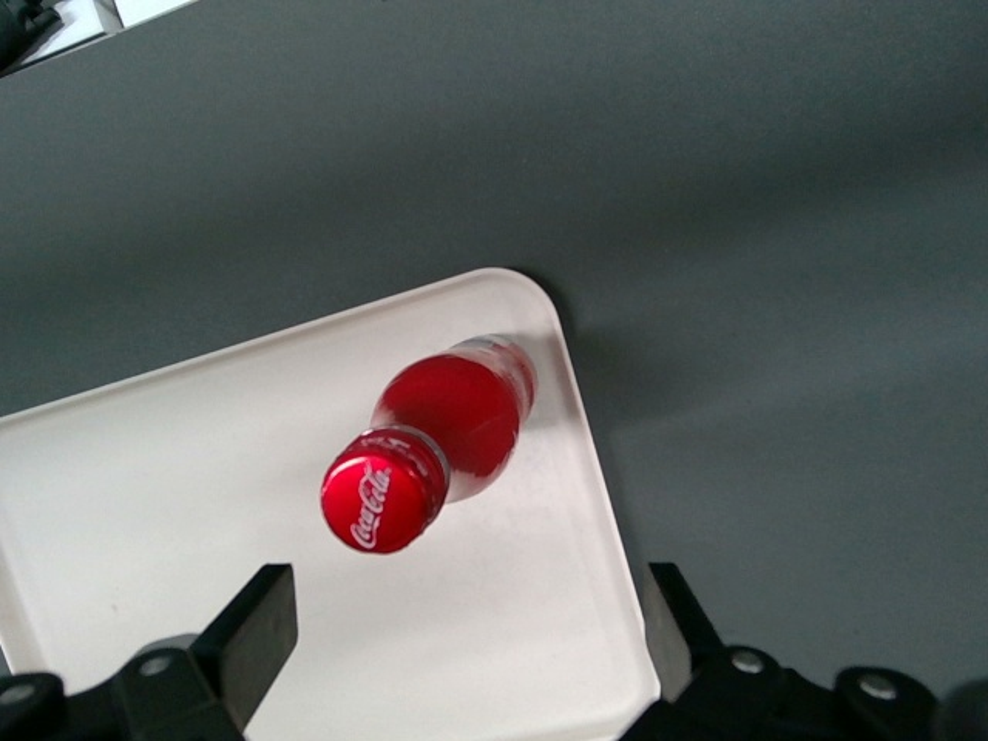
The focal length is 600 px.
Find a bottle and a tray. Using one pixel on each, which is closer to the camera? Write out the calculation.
Bottle: at (451, 412), depth ≈ 18.9 cm
Tray: at (152, 487), depth ≈ 34.1 cm
Comparison: 18.9 < 34.1
Closer to the camera: bottle
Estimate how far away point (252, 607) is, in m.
0.117
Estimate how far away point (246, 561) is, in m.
0.342
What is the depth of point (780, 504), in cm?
30.8
